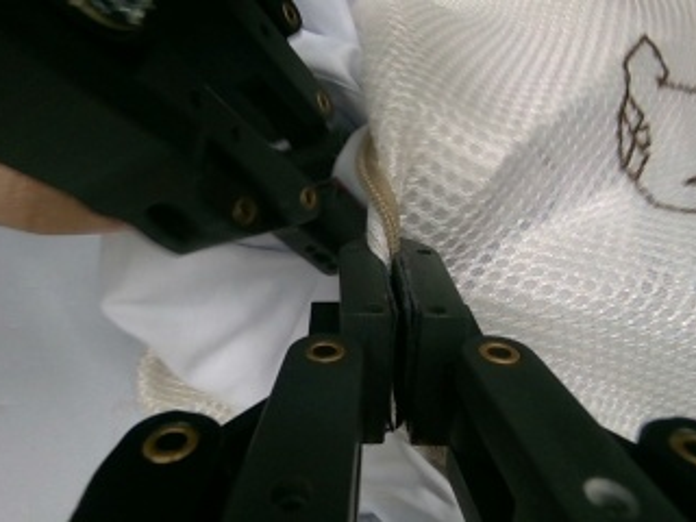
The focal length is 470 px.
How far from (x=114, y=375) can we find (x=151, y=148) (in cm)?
14.7

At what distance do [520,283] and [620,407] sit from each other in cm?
5.5

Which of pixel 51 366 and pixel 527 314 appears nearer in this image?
pixel 527 314

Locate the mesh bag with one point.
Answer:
(557, 218)

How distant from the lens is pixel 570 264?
14.1 cm

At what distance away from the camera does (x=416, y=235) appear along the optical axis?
0.418ft

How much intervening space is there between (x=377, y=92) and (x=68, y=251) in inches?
6.45

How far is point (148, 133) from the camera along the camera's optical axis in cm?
7.7

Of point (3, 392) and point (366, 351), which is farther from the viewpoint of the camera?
point (3, 392)

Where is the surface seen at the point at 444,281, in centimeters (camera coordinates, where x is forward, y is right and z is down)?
(9.2, 1.9, 0.4)

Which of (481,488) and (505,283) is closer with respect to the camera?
(481,488)

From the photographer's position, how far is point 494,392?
6.3cm

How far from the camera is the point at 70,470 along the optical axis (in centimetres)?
18.1

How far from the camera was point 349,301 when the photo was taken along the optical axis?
0.280 ft

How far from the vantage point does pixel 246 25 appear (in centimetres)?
11.3

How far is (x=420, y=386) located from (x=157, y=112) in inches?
2.57

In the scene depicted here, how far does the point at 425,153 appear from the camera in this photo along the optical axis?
12.8 centimetres

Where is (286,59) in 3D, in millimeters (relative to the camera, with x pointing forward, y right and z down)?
(127, -17, -54)
